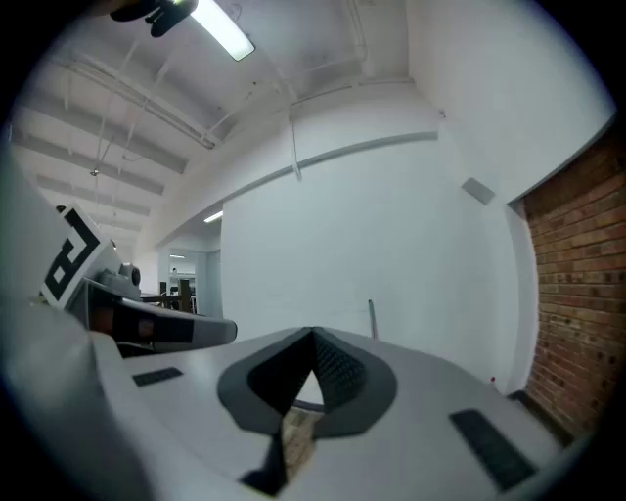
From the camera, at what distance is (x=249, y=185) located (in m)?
1.322

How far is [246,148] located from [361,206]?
149.2 cm

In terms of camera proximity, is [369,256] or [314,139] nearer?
[369,256]

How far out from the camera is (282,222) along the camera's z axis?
1167 millimetres

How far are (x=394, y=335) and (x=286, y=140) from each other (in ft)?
5.953

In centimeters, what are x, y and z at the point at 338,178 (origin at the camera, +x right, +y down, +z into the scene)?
(18.6, -54.5, 104.5)

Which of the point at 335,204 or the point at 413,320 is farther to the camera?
the point at 335,204

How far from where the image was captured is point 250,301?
1181 millimetres

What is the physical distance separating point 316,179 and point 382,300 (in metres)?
1.003

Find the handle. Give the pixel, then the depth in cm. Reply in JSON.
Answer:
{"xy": [372, 318], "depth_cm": 83.1}

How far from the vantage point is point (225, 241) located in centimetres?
140.5

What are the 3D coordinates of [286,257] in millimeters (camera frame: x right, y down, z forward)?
(-215, 55, 1111)

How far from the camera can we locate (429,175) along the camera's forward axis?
0.810m

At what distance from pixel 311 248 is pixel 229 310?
3.390 feet

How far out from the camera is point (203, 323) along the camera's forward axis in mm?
94

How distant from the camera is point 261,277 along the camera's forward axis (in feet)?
3.841

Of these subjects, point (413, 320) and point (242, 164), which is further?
point (242, 164)

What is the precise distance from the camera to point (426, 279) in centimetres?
75.4
